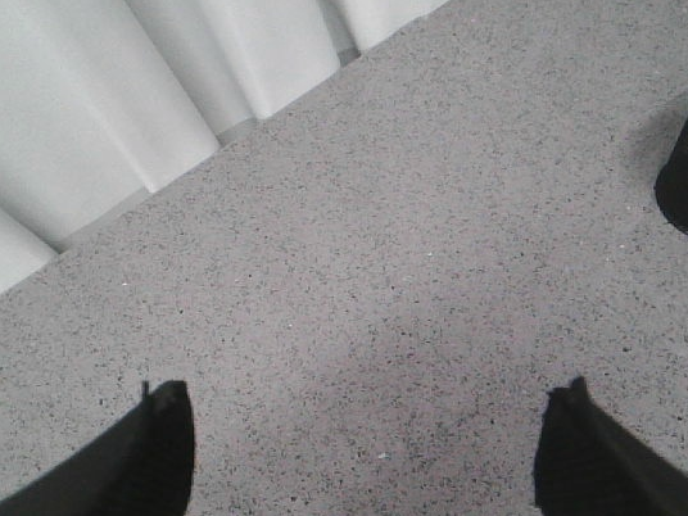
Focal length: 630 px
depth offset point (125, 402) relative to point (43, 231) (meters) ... -0.071
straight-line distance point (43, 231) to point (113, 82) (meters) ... 0.159
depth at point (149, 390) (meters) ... 0.449
